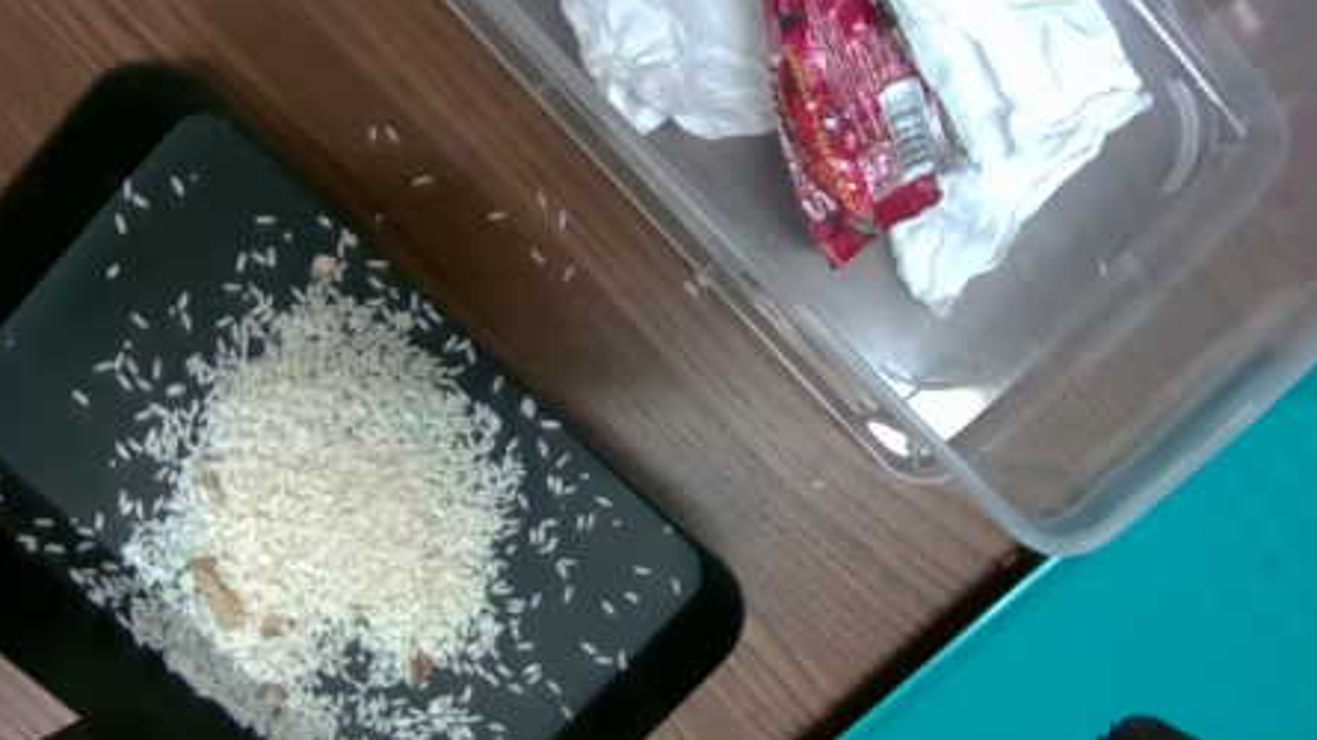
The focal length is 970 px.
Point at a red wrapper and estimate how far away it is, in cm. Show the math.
Pixel: (862, 143)
Opposite edges: (775, 74), (903, 50)
Apparent size = sqrt((903 - 775)^2 + (74 - 50)^2) = 130 px
True size: about 4.2 cm
Depth = focal length * true size / apparent size = 970 * 4.2 / 130 = 31.3 cm
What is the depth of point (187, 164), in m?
0.330
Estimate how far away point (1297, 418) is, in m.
0.369
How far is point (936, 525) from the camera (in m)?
0.370
